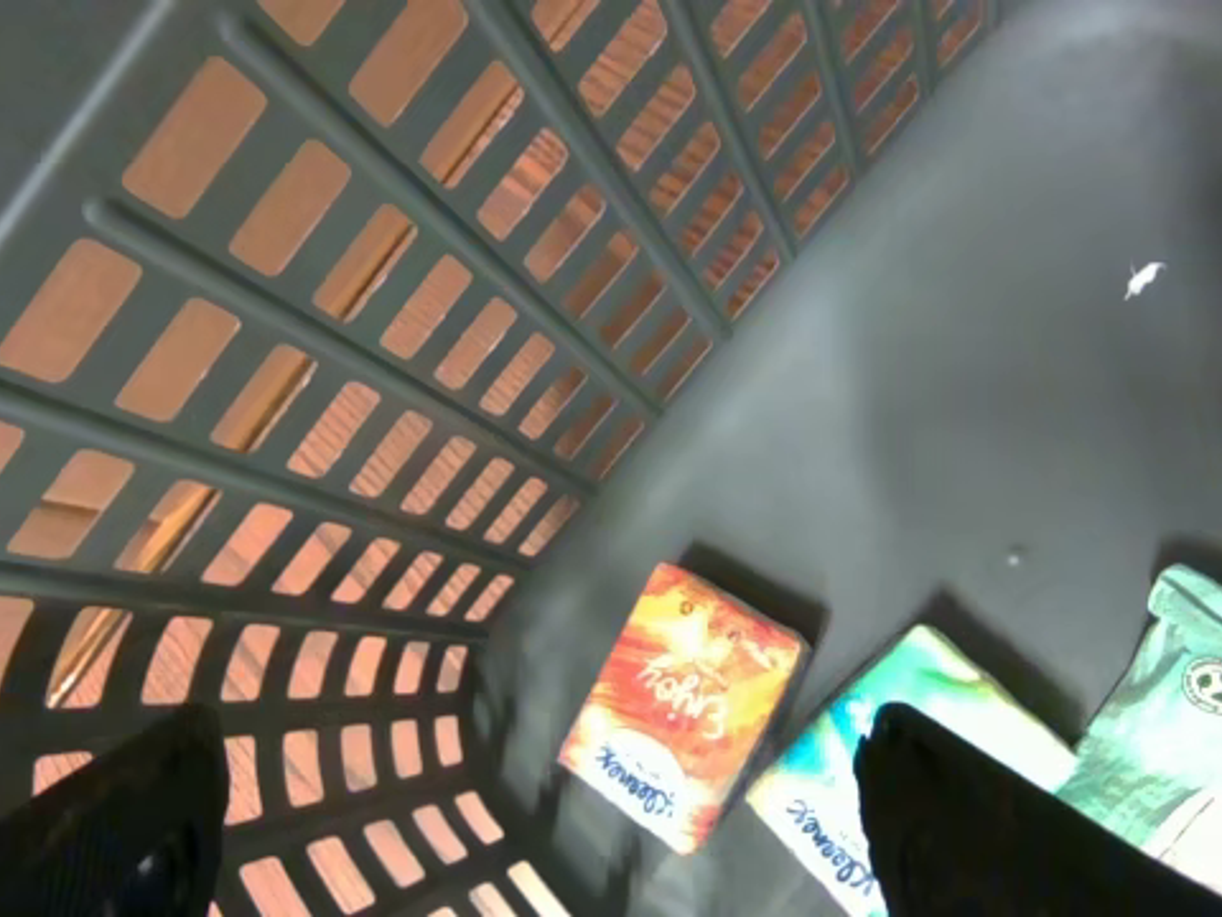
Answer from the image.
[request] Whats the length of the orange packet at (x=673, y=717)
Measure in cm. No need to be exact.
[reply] roughly 7 cm
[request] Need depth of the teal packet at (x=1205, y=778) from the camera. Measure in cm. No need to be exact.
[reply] roughly 20 cm
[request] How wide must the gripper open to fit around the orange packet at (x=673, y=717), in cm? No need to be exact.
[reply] roughly 5 cm
